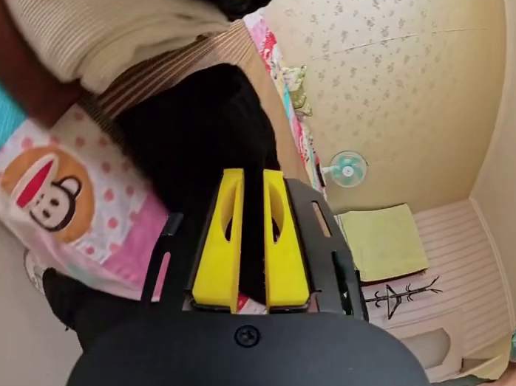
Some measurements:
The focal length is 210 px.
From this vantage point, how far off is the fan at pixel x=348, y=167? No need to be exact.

About 87 in from the camera.

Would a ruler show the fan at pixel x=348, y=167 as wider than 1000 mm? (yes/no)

No

